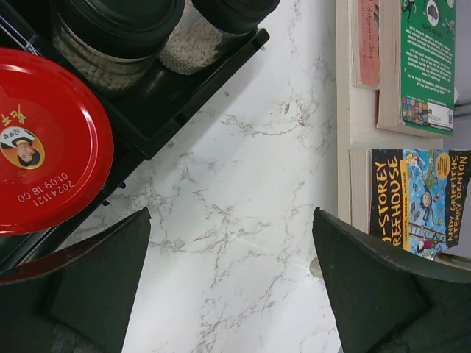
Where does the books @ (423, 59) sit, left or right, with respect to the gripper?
It's right for the books @ (423, 59).
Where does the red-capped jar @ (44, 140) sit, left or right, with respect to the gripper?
It's left for the red-capped jar @ (44, 140).
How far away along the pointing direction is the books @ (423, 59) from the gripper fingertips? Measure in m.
Estimated 0.222 m.
